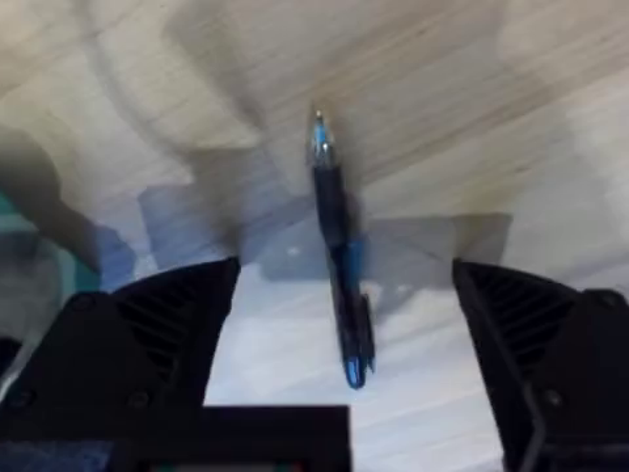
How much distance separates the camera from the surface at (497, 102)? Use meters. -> around 0.167 m
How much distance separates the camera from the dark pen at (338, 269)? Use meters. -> around 0.205 m
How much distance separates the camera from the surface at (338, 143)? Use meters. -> around 0.178 m
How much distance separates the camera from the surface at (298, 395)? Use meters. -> around 0.266 m
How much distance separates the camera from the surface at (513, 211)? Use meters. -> around 0.193 m
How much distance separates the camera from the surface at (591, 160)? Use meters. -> around 0.178 m
